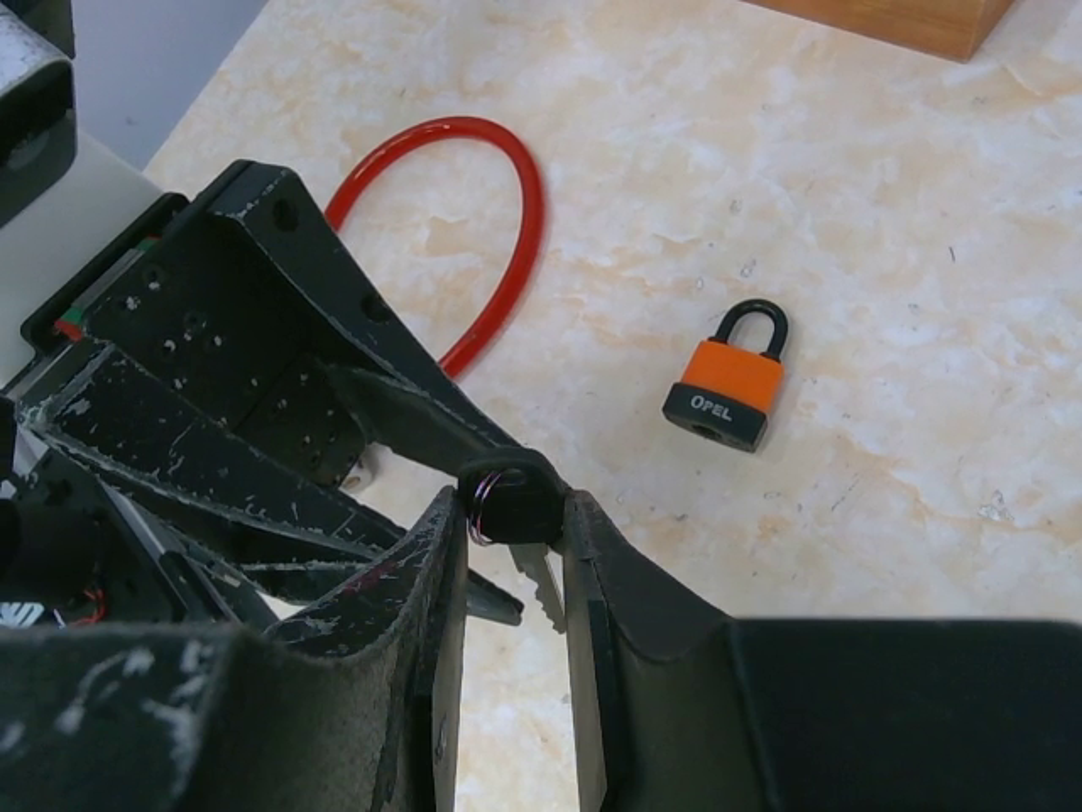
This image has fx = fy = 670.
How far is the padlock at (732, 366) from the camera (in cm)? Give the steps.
Real size ≈ 4.1 cm
Opposite edges: (696, 351), (778, 387)
Size in the image = √((778 - 696)² + (387 - 351)²) = 90 px
Distance = focal length × real size / size in the image = 670 × 4.1 / 90 = 30.5 cm
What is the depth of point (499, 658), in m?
0.330
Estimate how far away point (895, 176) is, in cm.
32.4
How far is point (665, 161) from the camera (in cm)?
37.5
